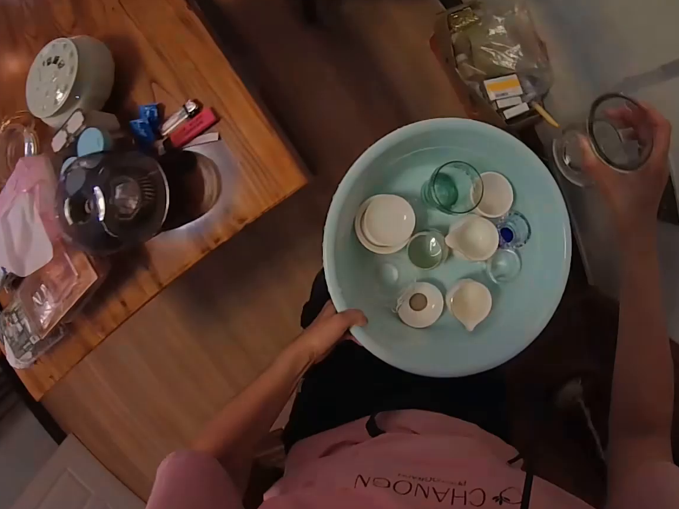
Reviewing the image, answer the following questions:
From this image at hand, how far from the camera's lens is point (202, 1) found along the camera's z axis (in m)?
1.095

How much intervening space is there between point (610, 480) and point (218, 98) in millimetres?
648

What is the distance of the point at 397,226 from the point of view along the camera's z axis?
0.577 m

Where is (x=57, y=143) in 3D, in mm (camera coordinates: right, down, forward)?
(-369, -147, 351)

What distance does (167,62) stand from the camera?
1.326ft

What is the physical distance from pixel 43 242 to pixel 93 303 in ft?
0.531

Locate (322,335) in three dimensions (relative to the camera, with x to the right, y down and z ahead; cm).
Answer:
(-2.4, 11.1, 49.2)

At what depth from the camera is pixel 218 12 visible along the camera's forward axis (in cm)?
109.4

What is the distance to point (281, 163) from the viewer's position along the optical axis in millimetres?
435

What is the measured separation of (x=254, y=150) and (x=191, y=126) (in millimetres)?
92

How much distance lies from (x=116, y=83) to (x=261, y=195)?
0.971ft

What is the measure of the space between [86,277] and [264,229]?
89.5 cm

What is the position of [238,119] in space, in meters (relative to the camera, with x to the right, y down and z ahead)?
(-0.127, -0.170, 0.422)

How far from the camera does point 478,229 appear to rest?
2.059ft

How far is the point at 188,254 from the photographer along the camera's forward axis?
1.531 feet

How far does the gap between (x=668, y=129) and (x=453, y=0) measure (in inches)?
41.16

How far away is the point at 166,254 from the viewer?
0.467 meters

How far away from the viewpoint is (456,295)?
1.906 ft
